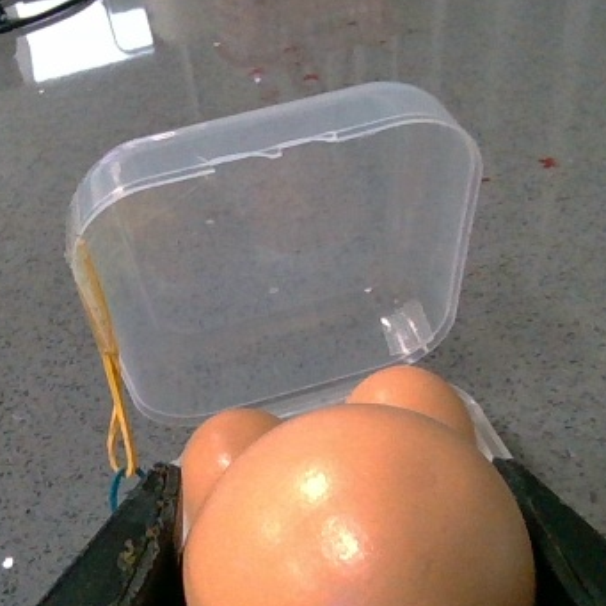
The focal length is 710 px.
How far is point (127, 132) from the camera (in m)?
0.534
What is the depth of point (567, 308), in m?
0.310
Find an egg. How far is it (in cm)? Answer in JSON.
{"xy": [358, 558], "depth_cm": 6.9}
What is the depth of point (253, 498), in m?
0.077
